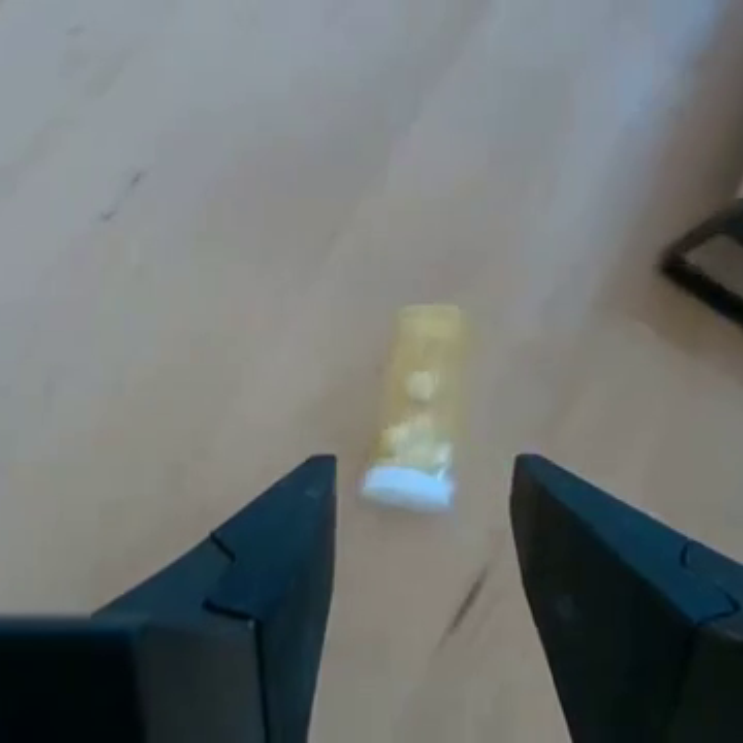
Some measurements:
Could you tell me whether the orange-yellow medicine bottle would fit into a gap 1.4 cm wide? (yes/no)

No

what depth is the orange-yellow medicine bottle at
I need it in cm. Digits only.

21.2

Next: overall length of the orange-yellow medicine bottle. I need it in cm. Digits only.

7.1

